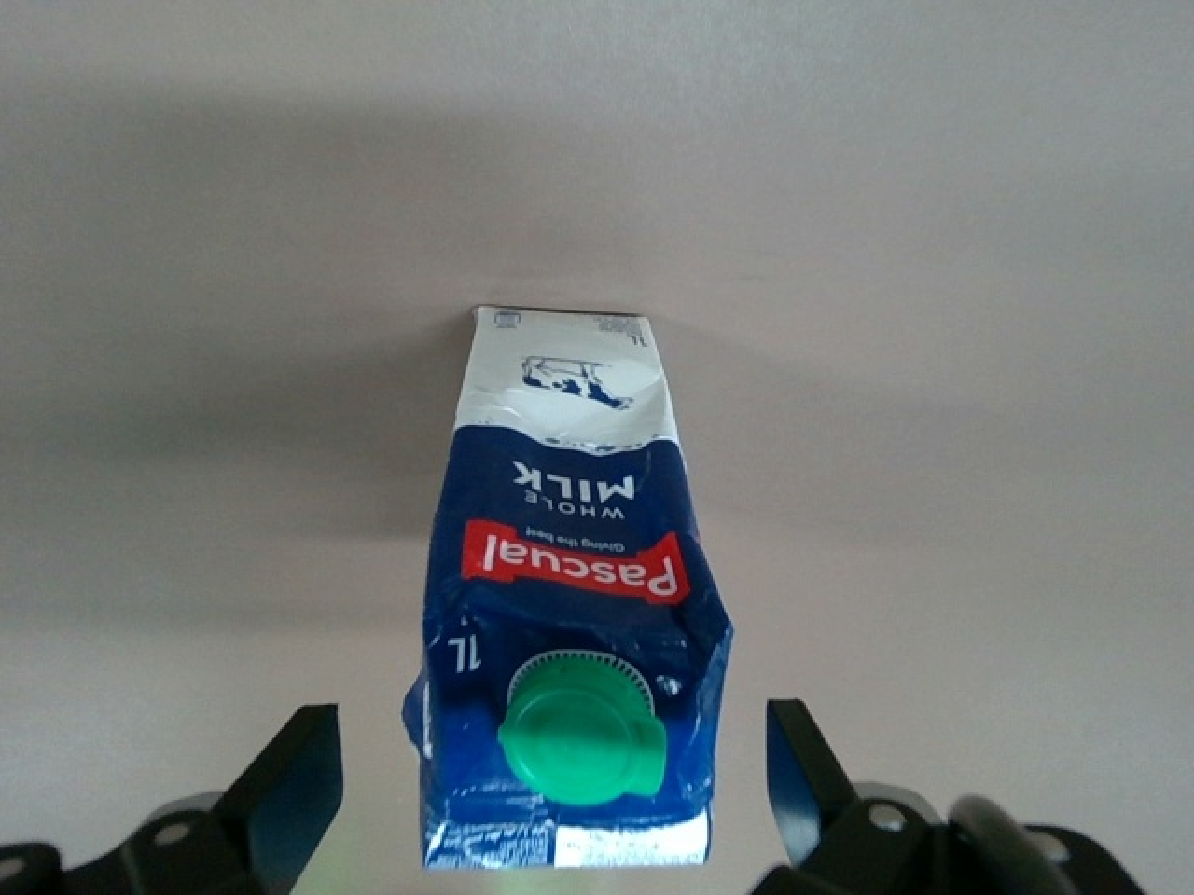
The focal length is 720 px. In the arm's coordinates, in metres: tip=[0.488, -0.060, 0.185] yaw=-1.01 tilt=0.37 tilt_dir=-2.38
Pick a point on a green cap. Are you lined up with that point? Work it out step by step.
Green cap: pixel (579, 731)
Going straight down, the gripper lands at: (553, 713)
Gap right in the picture ≈ 0.005 m
Gap up in the picture ≈ 0.013 m, after correcting for the viewing angle (in raw pixels, the point is below the landing spot)
Picture right, in the arm's axes = (cos(yaw), sin(yaw)) = (cos(-1.01), sin(-1.01)) = (0.532, -0.847)
Picture up, in the arm's axes = (-sin(yaw), cos(yaw)) = (0.847, 0.532)
Move = gap right * picture right + gap up * picture up = 0.005 * (0.532, -0.847) + 0.013 * (0.847, 0.532) = (0.014, 0.003) m
Target = tip + move = (0.488, -0.060) + (0.014, 0.003) = (0.502, -0.057) m
Length of the move = sqrt(0.014^2 + 0.003^2) = 0.014 m
Lined up (within 0.02 m)? 0.014 < 0.02, so yes
